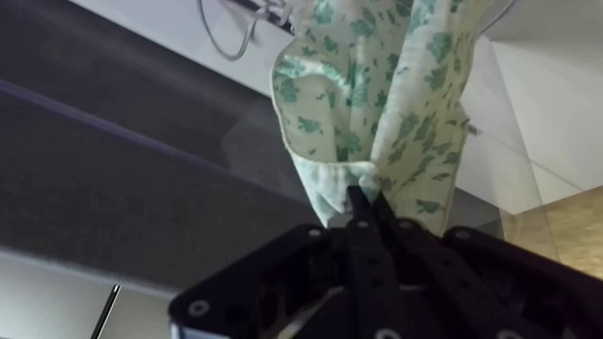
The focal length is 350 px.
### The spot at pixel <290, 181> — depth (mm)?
665 millimetres

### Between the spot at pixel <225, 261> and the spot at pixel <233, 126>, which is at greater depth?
the spot at pixel <233, 126>

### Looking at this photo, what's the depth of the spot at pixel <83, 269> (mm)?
463 millimetres

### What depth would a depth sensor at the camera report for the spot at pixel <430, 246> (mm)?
108 millimetres

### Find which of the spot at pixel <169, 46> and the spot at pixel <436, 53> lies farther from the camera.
the spot at pixel <169, 46>

